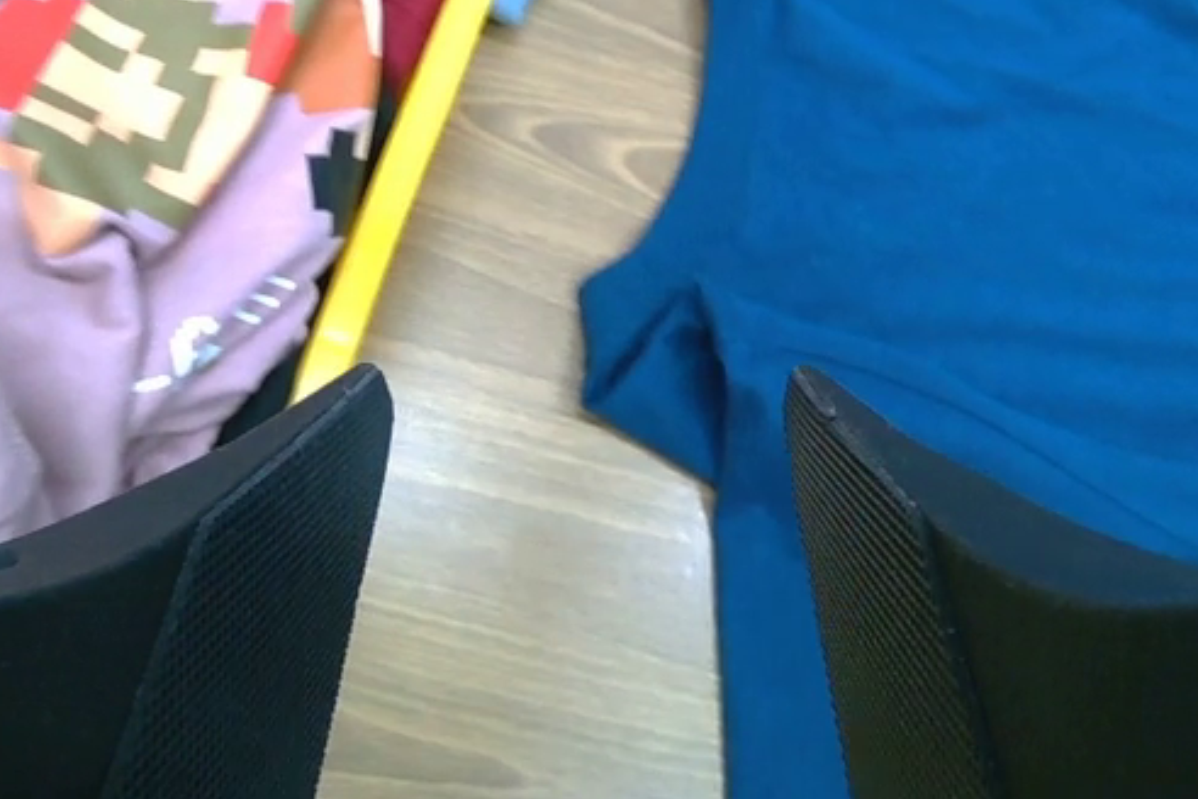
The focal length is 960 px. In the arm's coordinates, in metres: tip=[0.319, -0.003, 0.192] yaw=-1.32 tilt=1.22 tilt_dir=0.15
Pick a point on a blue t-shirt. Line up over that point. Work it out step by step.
Blue t-shirt: at (1031, 174)
Going straight down, the gripper lands at: (465, 499)
Gap right in the picture ≈ 0.228 m
Gap up in the picture ≈ 0.136 m
Picture right, in the arm's axes = (cos(yaw), sin(yaw)) = (cos(-1.32), sin(-1.32)) = (0.248, -0.969)
Picture up, in the arm's axes = (-sin(yaw), cos(yaw)) = (0.969, 0.248)
Move = gap right * picture right + gap up * picture up = 0.228 * (0.248, -0.969) + 0.136 * (0.969, 0.248) = (0.188, -0.187) m
Goal = tip + move = (0.319, -0.003) + (0.188, -0.187) = (0.507, -0.190) m
Distance to move = sqrt(0.188^2 + (-0.187)^2) = 0.265 m
Lined up before the move (within 0.02 m)? 0.265 >= 0.02, so no
